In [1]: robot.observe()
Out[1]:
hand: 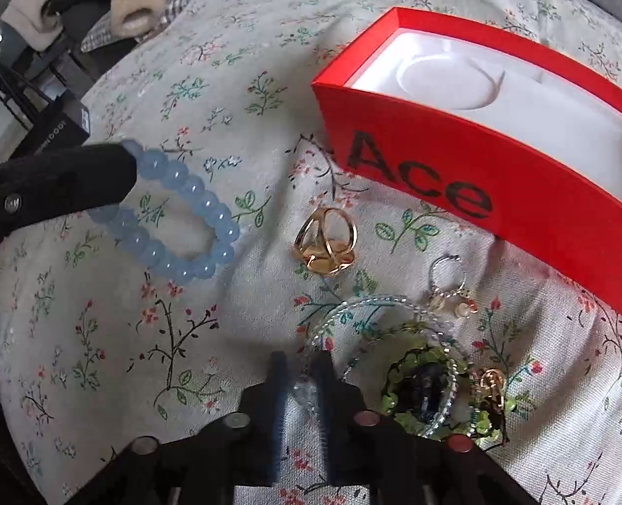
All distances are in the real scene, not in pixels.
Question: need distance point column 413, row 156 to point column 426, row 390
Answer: 9cm

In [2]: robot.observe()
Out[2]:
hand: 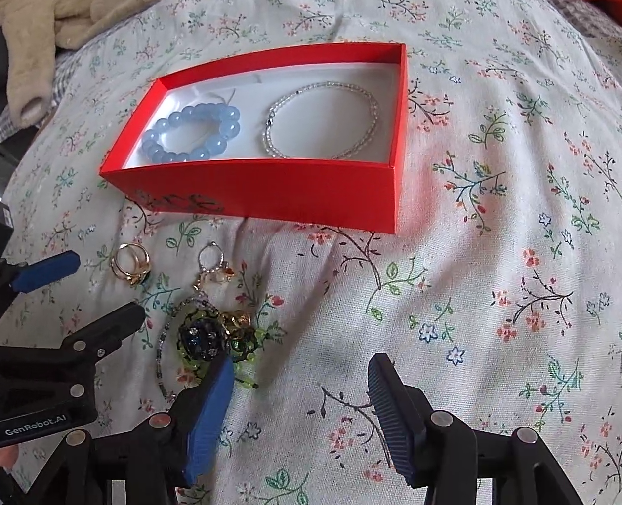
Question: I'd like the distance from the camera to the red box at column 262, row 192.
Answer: 15cm

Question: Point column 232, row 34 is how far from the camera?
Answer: 31cm

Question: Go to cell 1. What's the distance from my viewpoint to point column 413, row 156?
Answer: 11cm

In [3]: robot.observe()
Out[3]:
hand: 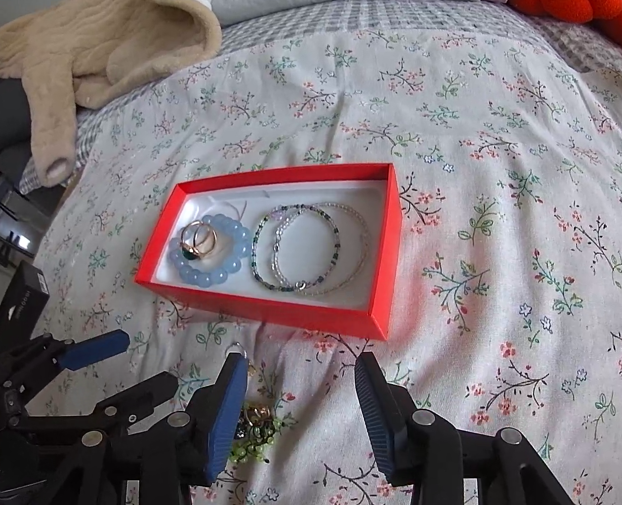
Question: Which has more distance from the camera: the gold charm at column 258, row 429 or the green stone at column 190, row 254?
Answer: The green stone

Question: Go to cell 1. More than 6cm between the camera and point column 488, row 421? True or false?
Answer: True

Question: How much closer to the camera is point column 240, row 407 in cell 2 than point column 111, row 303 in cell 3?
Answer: 13cm

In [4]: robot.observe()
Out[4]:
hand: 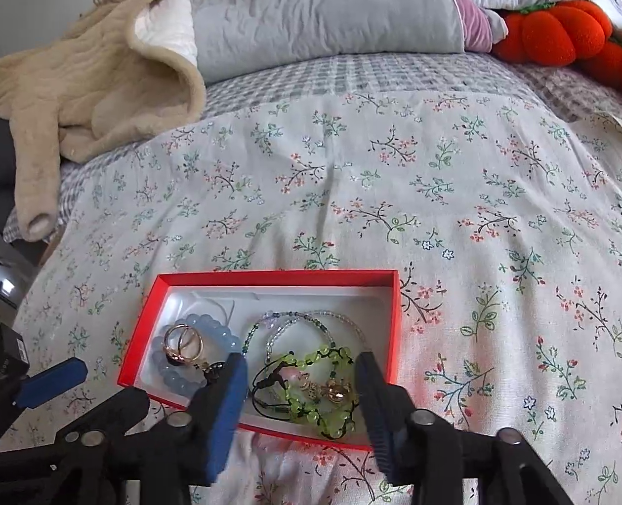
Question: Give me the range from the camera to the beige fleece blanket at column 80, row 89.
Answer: 62cm

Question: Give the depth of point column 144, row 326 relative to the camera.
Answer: 20cm

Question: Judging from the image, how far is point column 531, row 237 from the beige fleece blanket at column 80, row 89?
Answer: 109cm

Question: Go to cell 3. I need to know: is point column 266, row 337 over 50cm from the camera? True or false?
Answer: False

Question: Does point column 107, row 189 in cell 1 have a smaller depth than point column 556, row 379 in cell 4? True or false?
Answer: True

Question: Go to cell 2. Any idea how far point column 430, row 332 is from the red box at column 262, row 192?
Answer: 11cm

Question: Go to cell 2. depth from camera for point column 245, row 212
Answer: 17cm

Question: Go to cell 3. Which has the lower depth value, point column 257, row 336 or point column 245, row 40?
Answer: Point column 257, row 336

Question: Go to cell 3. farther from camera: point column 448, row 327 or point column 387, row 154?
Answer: Point column 387, row 154

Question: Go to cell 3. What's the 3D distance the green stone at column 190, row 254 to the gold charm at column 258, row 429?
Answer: 13cm

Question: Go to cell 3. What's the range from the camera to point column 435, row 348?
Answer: 17cm

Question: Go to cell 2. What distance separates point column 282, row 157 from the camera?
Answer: 15cm

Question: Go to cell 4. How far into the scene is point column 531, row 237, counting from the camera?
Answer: 21cm

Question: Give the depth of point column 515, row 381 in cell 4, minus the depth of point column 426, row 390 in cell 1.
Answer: 5cm

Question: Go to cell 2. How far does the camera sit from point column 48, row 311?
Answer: 19cm

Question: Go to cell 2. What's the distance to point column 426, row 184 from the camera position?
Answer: 16cm

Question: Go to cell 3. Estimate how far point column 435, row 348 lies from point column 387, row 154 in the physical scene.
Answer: 16cm

